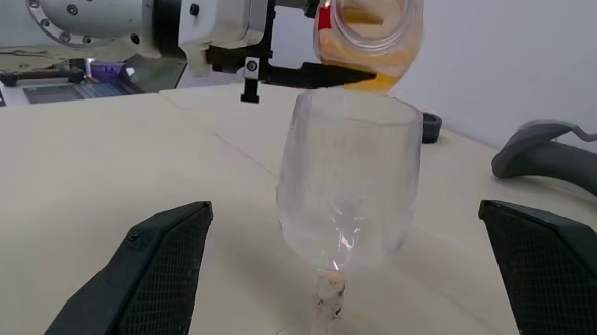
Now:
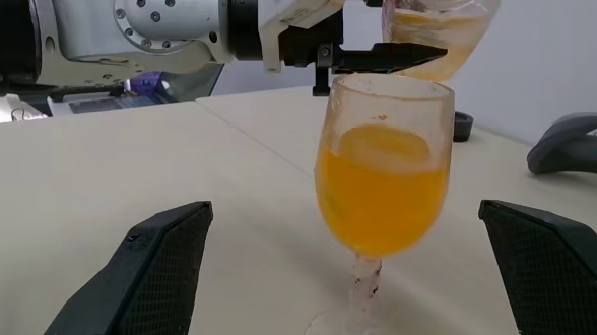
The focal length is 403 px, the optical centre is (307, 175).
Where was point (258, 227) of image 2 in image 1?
[220, 234]
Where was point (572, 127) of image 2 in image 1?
[537, 133]
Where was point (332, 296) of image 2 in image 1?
[295, 310]
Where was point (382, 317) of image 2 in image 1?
[345, 332]
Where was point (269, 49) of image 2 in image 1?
moved
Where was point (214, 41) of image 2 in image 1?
moved
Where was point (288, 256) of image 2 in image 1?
[251, 266]
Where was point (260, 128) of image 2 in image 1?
[226, 124]
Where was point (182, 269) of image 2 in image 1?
on the gripper
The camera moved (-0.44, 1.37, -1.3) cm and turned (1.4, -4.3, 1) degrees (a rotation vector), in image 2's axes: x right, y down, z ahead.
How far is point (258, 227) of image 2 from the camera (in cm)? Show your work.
Same point in image 1: (220, 234)
Lens distortion: small
Corrected for the turn = (220, 234) rotated by (-1.4, 4.3, -1) degrees = (252, 244)
Disparity in y = 244 - 227 = 17 px
Pixels from centre = 244 - 175 = 69 px
Depth = (focal length * move down - pixels from centre * move ahead) / disparity = (403 * 1.37 - 69 * (-1.3)) / 17 = (552.11 - (-89.7)) / 17 = 641.81 / 17 = 37.8 cm
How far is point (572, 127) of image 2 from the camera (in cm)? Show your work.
Same point in image 1: (537, 133)
Lens distortion: small
Corrected for the turn = (537, 133) rotated by (-1.4, 4.3, -1) degrees = (578, 137)
Disparity in y = 137 - 127 = 10 px
Pixels from centre = 137 - 175 = -38 px
Depth = (focal length * move down - pixels from centre * move ahead) / disparity = (403 * 1.37 - (-38) * (-1.3)) / 10 = (552.11 - 49.4) / 10 = 502.71 / 10 = 50.3 cm
